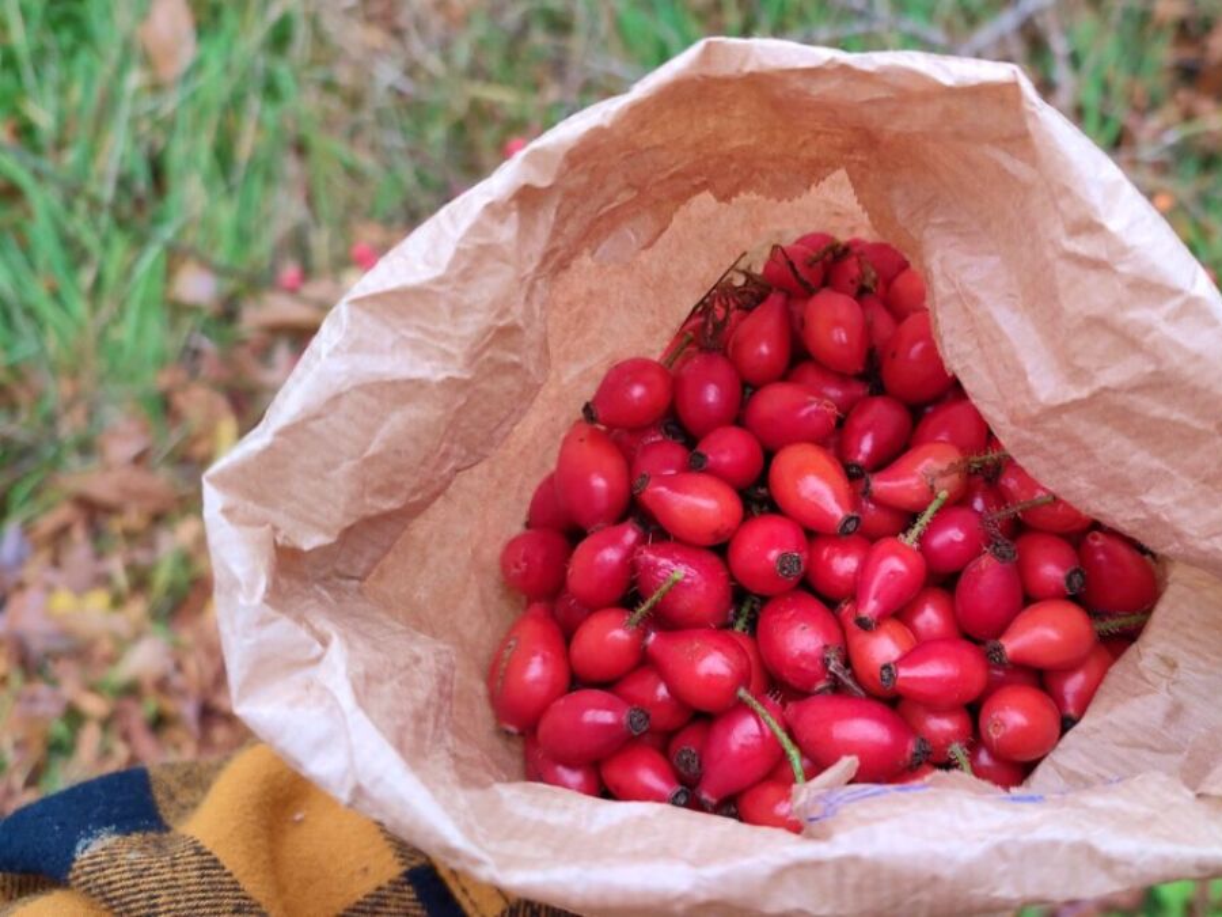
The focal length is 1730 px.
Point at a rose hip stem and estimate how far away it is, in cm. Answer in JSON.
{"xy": [775, 732], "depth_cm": 32.1}
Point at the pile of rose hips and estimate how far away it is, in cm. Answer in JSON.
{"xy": [800, 561], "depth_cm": 34.0}
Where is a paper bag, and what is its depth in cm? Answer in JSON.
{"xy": [1027, 334], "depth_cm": 31.2}
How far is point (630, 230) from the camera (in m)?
0.337
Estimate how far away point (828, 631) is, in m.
0.336
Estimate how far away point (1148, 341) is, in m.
0.287
